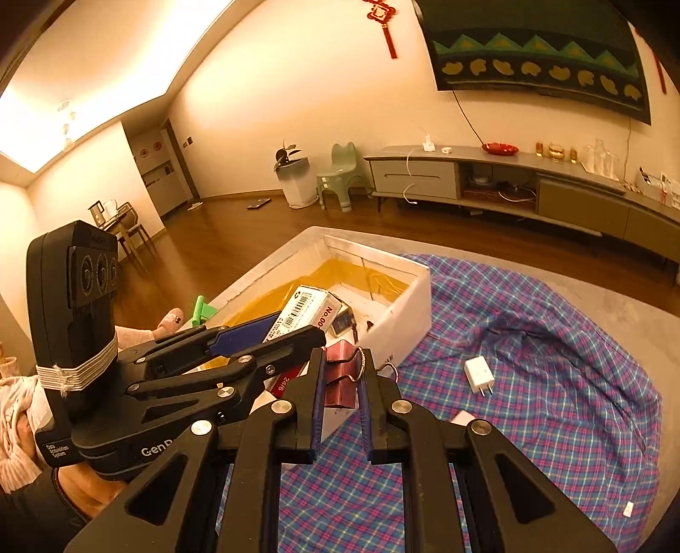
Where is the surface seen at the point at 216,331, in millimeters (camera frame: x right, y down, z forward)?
(-83, 29, 164)

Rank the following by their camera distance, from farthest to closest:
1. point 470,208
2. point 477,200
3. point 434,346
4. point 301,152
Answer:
point 301,152 > point 470,208 > point 477,200 > point 434,346

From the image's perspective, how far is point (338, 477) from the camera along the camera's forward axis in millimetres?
255

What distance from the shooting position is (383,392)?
84 mm

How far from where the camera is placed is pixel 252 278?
679 millimetres

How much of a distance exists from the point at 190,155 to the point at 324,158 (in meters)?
3.392

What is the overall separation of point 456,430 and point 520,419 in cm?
28.2

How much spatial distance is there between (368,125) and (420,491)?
2144mm

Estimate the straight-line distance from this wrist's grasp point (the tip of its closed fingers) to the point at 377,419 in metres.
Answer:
0.060

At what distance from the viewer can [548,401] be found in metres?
0.233

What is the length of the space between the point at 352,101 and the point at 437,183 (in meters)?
0.997

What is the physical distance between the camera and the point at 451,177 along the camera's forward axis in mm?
1312

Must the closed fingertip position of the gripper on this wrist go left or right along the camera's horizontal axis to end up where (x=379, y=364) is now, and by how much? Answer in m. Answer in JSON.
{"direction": "right", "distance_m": 0.048}

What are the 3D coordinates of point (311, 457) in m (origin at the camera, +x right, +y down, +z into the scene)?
(-0.008, 0.047, 0.061)

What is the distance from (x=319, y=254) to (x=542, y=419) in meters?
0.447

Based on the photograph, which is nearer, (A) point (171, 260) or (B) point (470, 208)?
(B) point (470, 208)

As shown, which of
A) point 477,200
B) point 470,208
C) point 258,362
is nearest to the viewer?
point 258,362

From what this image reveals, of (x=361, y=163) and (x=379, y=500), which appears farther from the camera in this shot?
(x=361, y=163)

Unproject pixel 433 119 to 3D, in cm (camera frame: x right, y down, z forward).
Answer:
(62.9, -112.1, 140.3)

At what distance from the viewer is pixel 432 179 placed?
139.9cm

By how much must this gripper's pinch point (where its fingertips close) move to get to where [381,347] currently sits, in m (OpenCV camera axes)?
(0.047, 0.032, 0.166)

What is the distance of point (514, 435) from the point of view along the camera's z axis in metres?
0.223

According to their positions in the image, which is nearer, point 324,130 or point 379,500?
point 379,500

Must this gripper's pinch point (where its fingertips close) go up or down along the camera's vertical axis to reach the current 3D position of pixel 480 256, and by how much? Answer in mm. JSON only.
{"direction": "up", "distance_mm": 104}

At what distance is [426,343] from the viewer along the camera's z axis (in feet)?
1.237

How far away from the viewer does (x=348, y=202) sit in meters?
1.991

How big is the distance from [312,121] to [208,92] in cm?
201.4
